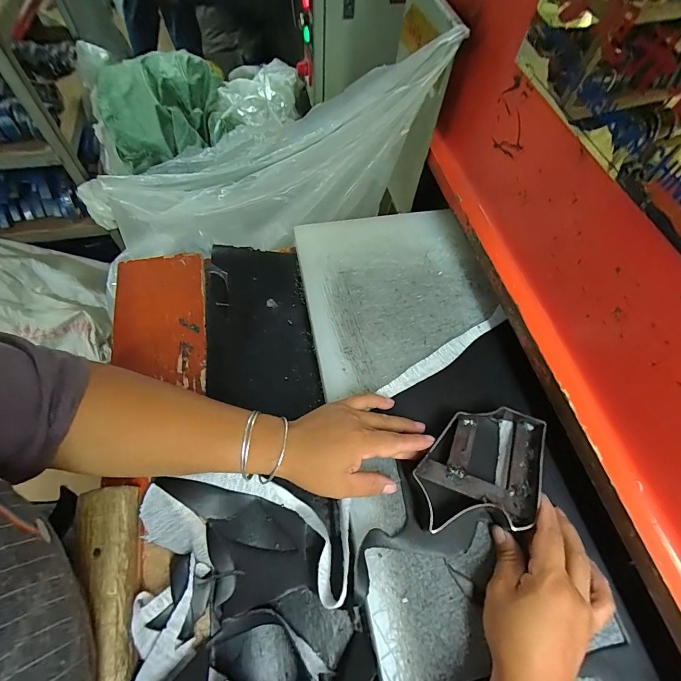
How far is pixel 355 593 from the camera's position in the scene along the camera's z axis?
31.0 cm

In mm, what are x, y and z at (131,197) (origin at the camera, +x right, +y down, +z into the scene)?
(-376, -258, 640)

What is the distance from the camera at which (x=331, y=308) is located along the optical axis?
1.490ft

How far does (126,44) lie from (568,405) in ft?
7.01

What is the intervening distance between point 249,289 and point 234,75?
0.93 metres

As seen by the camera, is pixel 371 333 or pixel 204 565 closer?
pixel 204 565

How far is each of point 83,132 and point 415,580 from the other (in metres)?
1.43

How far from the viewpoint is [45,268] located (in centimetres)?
112.6

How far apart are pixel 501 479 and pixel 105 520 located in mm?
369

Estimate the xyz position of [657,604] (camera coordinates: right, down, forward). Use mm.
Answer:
(250, 209, 281)

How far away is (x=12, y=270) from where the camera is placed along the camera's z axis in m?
1.10

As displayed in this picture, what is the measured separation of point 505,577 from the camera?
0.987 feet

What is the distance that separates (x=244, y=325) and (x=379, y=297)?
179 millimetres

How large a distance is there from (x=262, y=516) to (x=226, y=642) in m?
0.10

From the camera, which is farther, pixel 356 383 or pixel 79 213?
pixel 79 213

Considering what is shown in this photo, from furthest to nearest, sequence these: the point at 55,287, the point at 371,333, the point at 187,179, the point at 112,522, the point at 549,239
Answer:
the point at 55,287 → the point at 187,179 → the point at 371,333 → the point at 549,239 → the point at 112,522

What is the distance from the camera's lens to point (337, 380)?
41.1cm

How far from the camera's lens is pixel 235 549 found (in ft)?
1.13

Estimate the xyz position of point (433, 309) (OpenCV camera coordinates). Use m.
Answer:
(0.121, -0.041, 0.462)

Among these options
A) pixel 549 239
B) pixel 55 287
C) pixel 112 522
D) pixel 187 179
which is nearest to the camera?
pixel 112 522

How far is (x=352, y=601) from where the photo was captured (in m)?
0.31

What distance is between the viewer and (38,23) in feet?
4.10

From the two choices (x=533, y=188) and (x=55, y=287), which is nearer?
(x=533, y=188)
